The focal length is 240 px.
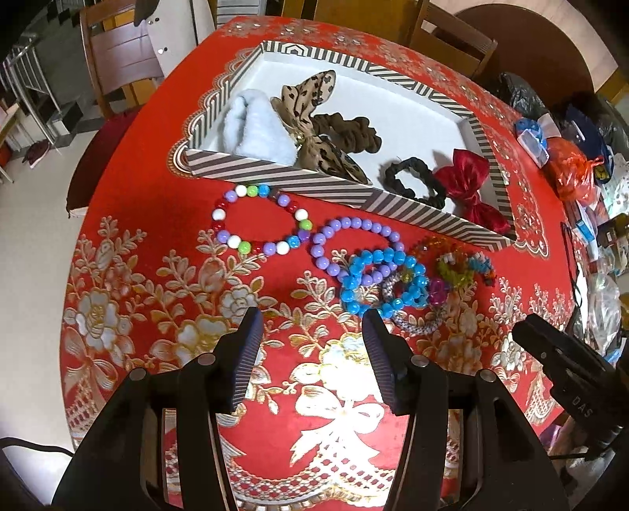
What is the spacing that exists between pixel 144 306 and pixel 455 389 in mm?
190

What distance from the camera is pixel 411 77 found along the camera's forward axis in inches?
12.85

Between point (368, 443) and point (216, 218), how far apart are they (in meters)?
0.210

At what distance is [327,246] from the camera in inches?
7.31

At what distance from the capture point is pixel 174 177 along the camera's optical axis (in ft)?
0.588

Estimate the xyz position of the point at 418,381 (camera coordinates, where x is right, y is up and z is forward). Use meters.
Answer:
(0.036, -0.042, 0.068)

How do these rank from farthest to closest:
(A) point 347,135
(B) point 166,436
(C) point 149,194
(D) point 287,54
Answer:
1. (D) point 287,54
2. (A) point 347,135
3. (C) point 149,194
4. (B) point 166,436

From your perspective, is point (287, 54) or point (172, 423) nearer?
point (172, 423)

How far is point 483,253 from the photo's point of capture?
0.222m

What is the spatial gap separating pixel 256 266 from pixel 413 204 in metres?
0.127

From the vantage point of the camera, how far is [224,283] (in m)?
0.162

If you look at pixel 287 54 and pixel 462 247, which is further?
pixel 287 54

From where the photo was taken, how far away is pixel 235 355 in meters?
0.081

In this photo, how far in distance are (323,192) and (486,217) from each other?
18.1 centimetres

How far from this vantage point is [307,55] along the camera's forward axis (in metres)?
0.242

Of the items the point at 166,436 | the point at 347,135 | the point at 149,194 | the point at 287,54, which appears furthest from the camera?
the point at 287,54

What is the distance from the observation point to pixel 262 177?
0.174m

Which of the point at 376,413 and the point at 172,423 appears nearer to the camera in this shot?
the point at 172,423

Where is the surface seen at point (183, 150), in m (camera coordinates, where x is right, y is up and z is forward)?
(-0.120, 0.100, 0.188)

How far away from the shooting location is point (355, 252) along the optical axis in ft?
0.620

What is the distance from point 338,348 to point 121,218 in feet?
0.677

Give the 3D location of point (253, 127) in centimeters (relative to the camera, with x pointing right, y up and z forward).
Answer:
(-4.1, 9.3, 15.2)

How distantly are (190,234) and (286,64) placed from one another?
269 millimetres
